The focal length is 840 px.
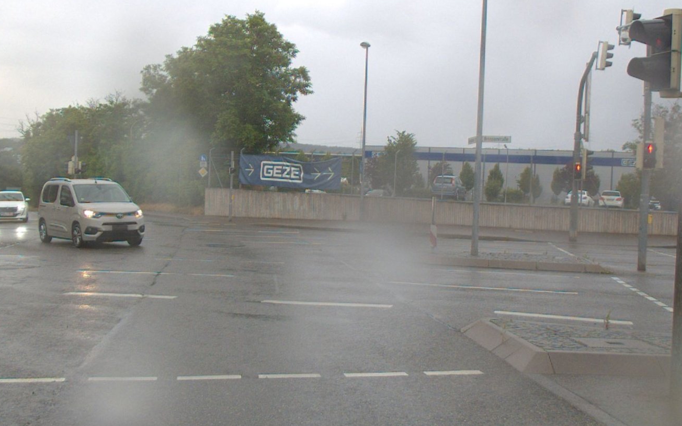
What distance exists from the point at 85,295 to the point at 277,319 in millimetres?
3478

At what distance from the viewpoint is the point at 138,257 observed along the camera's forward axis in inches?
742

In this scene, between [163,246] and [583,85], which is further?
[583,85]

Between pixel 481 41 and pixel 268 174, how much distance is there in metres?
25.0

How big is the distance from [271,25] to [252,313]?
41.3 metres

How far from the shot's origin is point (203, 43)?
4887cm

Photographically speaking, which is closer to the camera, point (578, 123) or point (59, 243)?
point (59, 243)

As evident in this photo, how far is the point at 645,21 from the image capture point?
6.63 metres

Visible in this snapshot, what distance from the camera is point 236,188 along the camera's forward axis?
4503cm

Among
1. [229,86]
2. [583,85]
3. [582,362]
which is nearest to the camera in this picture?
[582,362]

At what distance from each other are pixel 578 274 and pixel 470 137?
4.86 m

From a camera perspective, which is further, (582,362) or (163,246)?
(163,246)

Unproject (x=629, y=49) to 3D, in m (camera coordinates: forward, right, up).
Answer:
(6.49, 2.18, 1.18)

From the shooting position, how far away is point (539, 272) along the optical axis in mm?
17754

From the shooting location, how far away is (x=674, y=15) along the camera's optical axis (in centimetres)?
649

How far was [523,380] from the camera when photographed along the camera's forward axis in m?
7.11

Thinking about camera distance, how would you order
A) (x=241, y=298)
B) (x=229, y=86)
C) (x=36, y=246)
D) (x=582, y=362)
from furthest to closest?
1. (x=229, y=86)
2. (x=36, y=246)
3. (x=241, y=298)
4. (x=582, y=362)

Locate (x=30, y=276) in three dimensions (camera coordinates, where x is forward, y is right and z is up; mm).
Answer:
(14676, -5485, -1077)

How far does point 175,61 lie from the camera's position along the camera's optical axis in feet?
172

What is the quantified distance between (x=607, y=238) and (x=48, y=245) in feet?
66.9

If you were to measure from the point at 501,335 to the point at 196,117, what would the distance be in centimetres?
4755

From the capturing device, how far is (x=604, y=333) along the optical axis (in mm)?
8776

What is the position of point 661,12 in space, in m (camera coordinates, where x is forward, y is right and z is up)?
(6.51, 2.43, 1.45)
